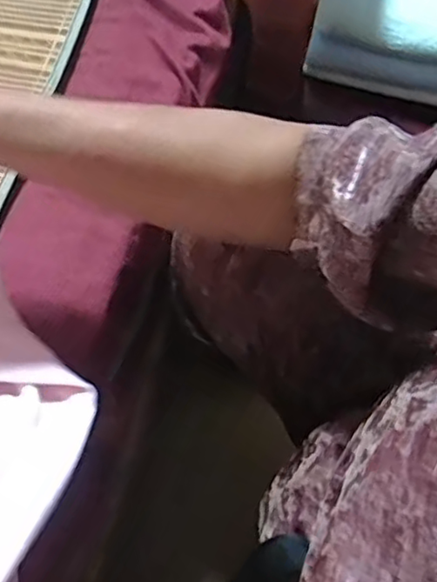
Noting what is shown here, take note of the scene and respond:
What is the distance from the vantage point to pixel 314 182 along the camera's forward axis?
37.8 centimetres

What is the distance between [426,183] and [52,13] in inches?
15.85

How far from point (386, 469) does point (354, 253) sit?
4.29 inches

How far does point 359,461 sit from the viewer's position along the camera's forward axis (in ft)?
1.120

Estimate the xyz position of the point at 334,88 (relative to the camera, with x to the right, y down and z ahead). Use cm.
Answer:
(12.9, -22.6, 70.7)

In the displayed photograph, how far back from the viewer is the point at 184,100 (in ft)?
1.893

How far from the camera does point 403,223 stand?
32.5 cm

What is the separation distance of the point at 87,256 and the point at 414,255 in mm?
262

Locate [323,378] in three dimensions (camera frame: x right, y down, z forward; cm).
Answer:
(8.0, 6.6, 50.3)

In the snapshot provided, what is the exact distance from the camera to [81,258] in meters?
0.497

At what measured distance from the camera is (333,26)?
65.3cm

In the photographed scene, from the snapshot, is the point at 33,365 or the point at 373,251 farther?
the point at 33,365

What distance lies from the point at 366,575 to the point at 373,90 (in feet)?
1.761

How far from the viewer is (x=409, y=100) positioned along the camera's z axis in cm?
70.0

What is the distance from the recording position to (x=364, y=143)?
35.4 centimetres

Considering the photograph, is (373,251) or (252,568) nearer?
(373,251)

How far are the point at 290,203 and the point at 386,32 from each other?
35.3 cm

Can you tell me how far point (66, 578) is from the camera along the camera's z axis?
55.2 centimetres

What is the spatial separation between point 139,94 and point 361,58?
0.256 m

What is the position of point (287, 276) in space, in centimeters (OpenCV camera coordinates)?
(4.9, -1.1, 45.8)
